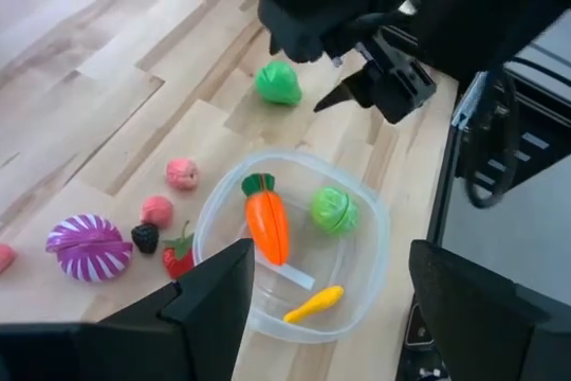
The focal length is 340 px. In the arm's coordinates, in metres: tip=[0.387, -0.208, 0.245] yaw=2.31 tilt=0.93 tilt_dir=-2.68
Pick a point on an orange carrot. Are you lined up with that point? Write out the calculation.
Orange carrot: at (269, 221)
Spot straight below the gripper: (223, 342)
Error right in the image: about 0.024 m
Error up in the image: about 0.100 m
Image right, in the arm's axes = (cos(yaw), sin(yaw)) = (cos(2.31), sin(2.31)) = (-0.674, 0.739)
Image up, in the arm's axes = (-sin(yaw), cos(yaw)) = (-0.739, -0.674)
Move = error right * image right + error up * image up = 0.024 * (-0.674, 0.739) + 0.100 * (-0.739, -0.674) = (-0.090, -0.050) m
New position = tip + move = (0.387, -0.208) + (-0.090, -0.050) = (0.297, -0.258) m
Length of the move = sqrt((-0.090)^2 + (-0.050)^2) = 0.103 m
Lined up (within 0.02 m)? 0.103 >= 0.02, so no
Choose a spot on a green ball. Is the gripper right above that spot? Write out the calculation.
Green ball: at (333, 210)
Spot straight below the gripper: (223, 342)
Error right in the image: about 0.086 m
Error up in the image: about 0.118 m
Image right, in the arm's axes = (cos(yaw), sin(yaw)) = (cos(2.31), sin(2.31)) = (-0.674, 0.739)
Image up, in the arm's axes = (-sin(yaw), cos(yaw)) = (-0.739, -0.674)
Move = error right * image right + error up * image up = 0.086 * (-0.674, 0.739) + 0.118 * (-0.739, -0.674) = (-0.145, -0.016) m
New position = tip + move = (0.387, -0.208) + (-0.145, -0.016) = (0.242, -0.224) m
Length of the move = sqrt((-0.145)^2 + (-0.016)^2) = 0.146 m
Lined up (within 0.02 m)? 0.146 >= 0.02, so no
